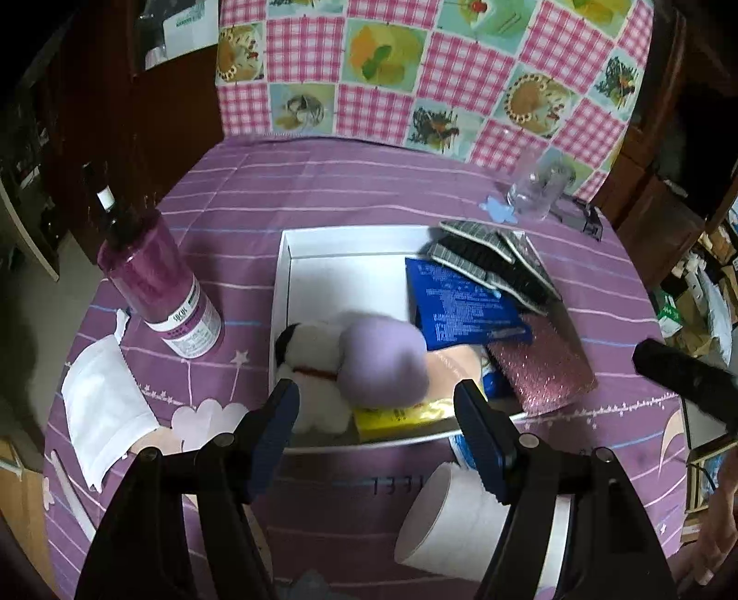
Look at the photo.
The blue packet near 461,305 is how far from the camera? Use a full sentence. The z-distance from the camera to the blue packet near 461,305 is 24.2 cm.
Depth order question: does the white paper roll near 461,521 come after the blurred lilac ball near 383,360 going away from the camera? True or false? False.
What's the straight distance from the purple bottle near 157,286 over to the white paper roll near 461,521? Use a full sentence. The vector from the purple bottle near 157,286 to the white paper roll near 461,521 has a length of 23.1 cm.
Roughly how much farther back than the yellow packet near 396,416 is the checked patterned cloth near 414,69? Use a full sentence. The distance from the camera to the checked patterned cloth near 414,69 exceeds that to the yellow packet near 396,416 by 12.0 cm.
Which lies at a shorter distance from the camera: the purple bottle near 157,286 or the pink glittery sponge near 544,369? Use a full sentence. Weighing the purple bottle near 157,286 against the pink glittery sponge near 544,369 for camera distance, the nearer is the purple bottle.
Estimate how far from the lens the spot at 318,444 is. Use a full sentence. Measured from the camera, the spot at 318,444 is 17.4 cm away.
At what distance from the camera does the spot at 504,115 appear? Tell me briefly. The depth of the spot at 504,115 is 34.5 cm.
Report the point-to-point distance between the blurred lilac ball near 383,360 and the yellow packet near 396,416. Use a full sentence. The straight-line distance between the blurred lilac ball near 383,360 and the yellow packet near 396,416 is 4.2 cm.
